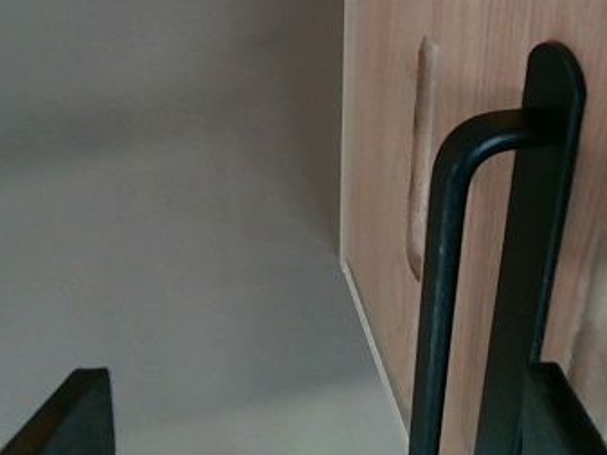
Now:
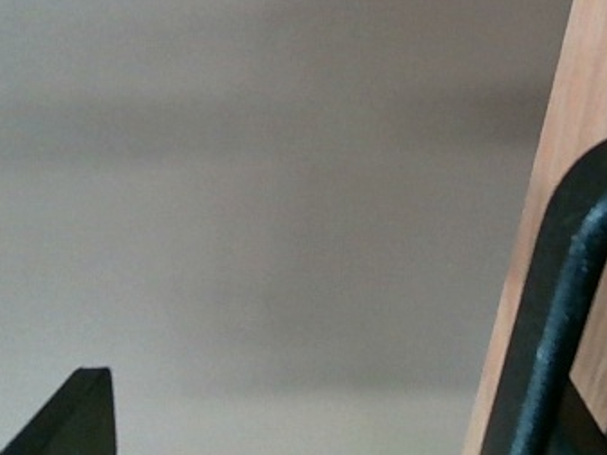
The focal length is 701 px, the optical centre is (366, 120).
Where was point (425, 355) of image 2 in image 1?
[63, 346]
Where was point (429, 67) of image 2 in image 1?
out of view
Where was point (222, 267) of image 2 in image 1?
out of view
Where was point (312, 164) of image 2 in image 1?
out of view
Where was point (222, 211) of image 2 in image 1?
out of view
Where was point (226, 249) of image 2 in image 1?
out of view
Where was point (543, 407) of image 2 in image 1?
on the gripper
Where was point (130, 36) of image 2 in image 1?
out of view
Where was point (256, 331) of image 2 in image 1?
out of view
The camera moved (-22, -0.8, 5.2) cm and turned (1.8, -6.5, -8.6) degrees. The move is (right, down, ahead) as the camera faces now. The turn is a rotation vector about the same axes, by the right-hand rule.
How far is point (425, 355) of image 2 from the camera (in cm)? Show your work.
In image 1: (63, 346)
Lens distortion: small
With the camera's turn undone = (63, 346) rotated by (-1.8, 6.5, 8.6) degrees = (120, 319)
Disparity in x = 120 - 425 = -305 px
Pixels from centre = 120 - 366 = -246 px
Depth = (focal length × move right - pixels from centre × move ahead) / disparity = (701 × (-22) - (-246) × 5.2) / (-305) = (-15422 - (-1279.2)) / (-305) = -14142.8 / (-305) = 46.4 cm
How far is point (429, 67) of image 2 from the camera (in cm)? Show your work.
In image 1: out of view, so can't triangulate
Estimated depth ≈ 37.6 cm
